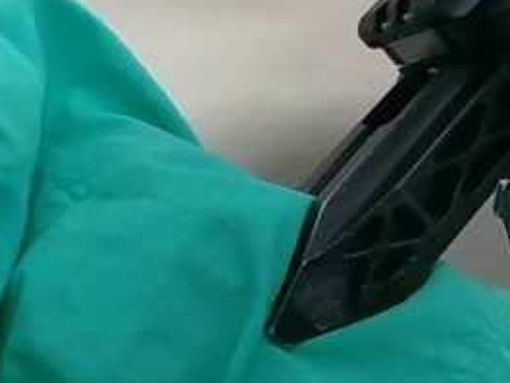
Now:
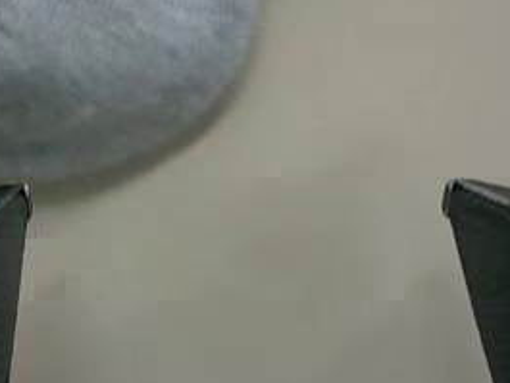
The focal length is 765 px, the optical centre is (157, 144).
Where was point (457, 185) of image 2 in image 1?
on the gripper
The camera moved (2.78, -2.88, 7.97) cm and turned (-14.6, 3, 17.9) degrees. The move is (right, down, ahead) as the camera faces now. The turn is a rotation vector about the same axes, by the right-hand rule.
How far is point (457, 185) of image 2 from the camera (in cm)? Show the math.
Match in image 1: it moves with the camera, so can't triangulate
Estimated depth ≈ 9.4 cm
